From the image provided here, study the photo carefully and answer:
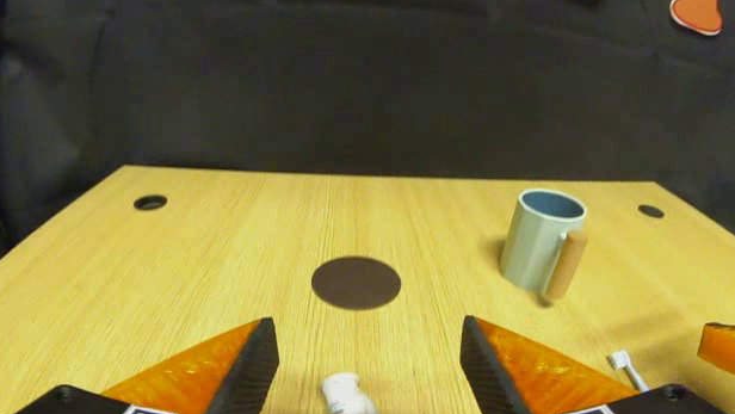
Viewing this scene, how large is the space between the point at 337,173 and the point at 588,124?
17.29 inches

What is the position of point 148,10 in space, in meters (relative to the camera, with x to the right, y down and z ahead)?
(-0.353, -0.343, 0.456)

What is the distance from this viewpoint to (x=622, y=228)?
45.4 centimetres

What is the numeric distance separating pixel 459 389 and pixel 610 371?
130 mm

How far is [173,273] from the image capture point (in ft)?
1.128

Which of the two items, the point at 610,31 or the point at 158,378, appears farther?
the point at 610,31

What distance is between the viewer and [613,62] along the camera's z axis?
50.0 centimetres

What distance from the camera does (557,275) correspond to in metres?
0.308

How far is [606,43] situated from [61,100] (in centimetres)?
96.8

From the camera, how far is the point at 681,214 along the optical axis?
488 mm

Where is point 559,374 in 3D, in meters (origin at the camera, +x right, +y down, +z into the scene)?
(0.058, 0.061, 0.097)

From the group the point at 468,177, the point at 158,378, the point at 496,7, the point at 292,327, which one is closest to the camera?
the point at 158,378

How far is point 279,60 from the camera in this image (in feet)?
1.648

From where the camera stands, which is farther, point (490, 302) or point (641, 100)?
point (641, 100)

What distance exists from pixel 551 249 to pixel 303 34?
0.446 metres

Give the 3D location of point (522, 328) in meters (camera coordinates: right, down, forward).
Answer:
(0.133, 0.124, 0.300)

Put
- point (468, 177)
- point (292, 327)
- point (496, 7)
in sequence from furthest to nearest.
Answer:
point (468, 177), point (496, 7), point (292, 327)

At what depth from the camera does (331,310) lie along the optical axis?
0.320 meters

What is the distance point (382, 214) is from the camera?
48.2cm

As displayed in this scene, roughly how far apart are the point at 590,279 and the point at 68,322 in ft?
1.700

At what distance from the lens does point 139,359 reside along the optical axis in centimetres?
23.9

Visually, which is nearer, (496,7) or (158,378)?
(158,378)

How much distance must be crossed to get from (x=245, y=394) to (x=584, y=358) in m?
0.277
